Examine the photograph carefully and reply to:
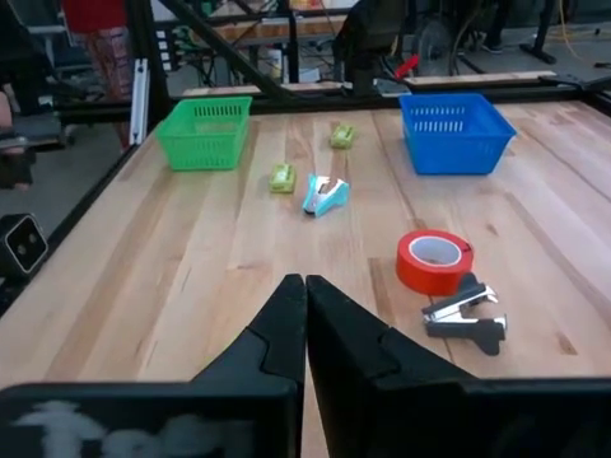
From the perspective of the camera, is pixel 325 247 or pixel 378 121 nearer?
pixel 325 247

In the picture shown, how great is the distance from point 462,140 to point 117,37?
174.9cm

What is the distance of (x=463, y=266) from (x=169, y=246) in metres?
0.275

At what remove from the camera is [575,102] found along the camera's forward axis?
0.718 meters

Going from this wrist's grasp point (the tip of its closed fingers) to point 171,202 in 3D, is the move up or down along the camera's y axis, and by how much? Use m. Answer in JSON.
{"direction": "up", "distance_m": 0.050}

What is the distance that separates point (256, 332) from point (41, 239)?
0.403 m

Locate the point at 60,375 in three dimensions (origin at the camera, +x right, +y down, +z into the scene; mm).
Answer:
(-179, 107, 287)

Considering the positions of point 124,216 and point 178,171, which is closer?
point 124,216

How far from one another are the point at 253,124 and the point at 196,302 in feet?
1.355

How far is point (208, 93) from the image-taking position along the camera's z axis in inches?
30.82

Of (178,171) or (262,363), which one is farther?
(178,171)

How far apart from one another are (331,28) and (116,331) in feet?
4.945

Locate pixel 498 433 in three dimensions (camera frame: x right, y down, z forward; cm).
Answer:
(1.6, 1.7, 3.6)

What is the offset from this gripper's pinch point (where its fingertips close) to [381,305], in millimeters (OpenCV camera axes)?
(59, 44, 233)

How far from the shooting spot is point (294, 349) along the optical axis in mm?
67

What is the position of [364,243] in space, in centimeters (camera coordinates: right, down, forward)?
(5.7, 1.4, 41.2)

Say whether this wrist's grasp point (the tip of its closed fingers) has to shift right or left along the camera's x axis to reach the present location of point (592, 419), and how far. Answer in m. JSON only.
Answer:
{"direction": "right", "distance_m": 0.022}

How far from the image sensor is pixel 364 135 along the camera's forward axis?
63.6 cm

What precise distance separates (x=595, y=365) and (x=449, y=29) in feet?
12.320

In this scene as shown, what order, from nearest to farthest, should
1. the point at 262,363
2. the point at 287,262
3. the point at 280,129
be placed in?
the point at 262,363, the point at 287,262, the point at 280,129

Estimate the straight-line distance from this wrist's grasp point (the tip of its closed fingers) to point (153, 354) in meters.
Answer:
0.238

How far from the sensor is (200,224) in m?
0.445

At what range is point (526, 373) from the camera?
29.0cm

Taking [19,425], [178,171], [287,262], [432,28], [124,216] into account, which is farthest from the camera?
[432,28]

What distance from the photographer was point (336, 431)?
78 millimetres

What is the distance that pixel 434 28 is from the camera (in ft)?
11.107

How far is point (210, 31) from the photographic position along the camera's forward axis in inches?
25.68
